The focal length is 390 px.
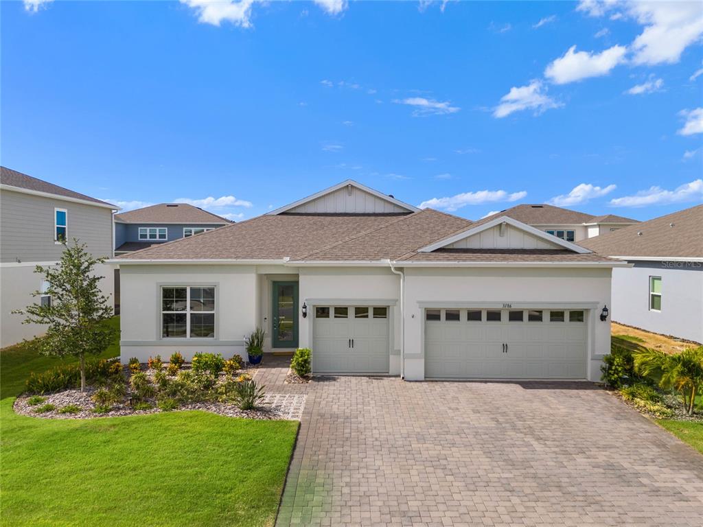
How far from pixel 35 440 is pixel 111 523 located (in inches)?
149

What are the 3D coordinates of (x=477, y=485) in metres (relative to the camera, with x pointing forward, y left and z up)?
(6.32, -2.03, -3.59)

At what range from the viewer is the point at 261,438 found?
7.64m

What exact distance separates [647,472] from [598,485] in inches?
44.9

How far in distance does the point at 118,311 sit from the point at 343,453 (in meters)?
22.4

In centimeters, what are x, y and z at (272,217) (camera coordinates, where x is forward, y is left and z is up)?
(1739, 352, 206)

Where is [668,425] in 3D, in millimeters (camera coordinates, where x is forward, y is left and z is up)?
(8516, -6888, -3515)

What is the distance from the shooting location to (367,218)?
687 inches

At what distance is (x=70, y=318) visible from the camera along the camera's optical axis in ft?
34.6

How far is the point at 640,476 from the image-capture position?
661 cm

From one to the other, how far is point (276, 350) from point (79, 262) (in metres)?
7.02

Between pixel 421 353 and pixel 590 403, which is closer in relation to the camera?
pixel 590 403

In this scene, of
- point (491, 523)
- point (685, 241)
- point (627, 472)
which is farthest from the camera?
point (685, 241)

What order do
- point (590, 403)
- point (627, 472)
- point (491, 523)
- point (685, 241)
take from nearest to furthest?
1. point (491, 523)
2. point (627, 472)
3. point (590, 403)
4. point (685, 241)

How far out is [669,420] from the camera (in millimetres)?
8734

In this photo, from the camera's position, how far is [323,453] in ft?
24.0

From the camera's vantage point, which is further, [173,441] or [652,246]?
[652,246]

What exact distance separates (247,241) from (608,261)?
1190 cm

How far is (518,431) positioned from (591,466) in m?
1.49

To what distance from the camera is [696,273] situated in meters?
15.7

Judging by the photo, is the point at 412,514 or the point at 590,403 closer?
the point at 412,514

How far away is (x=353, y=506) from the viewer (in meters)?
5.79

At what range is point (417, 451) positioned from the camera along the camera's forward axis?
24.1ft
